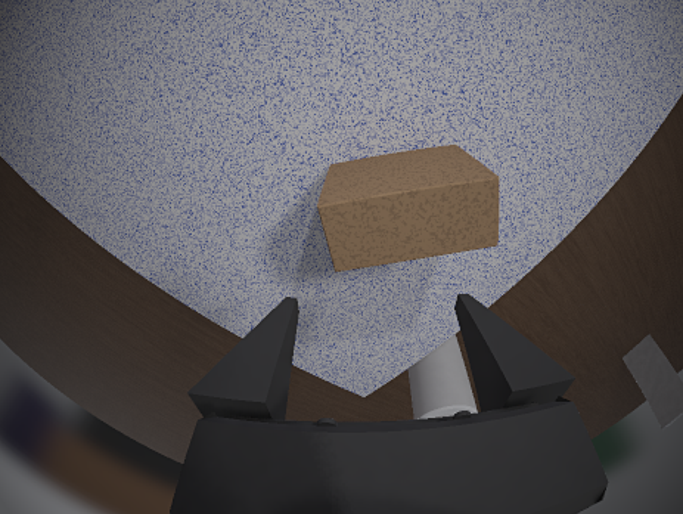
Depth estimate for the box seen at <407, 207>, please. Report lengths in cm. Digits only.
14.6
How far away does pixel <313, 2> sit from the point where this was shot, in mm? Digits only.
154
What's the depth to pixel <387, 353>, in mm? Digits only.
319
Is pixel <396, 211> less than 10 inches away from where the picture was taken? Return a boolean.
true
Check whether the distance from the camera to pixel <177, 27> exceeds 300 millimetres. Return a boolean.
false
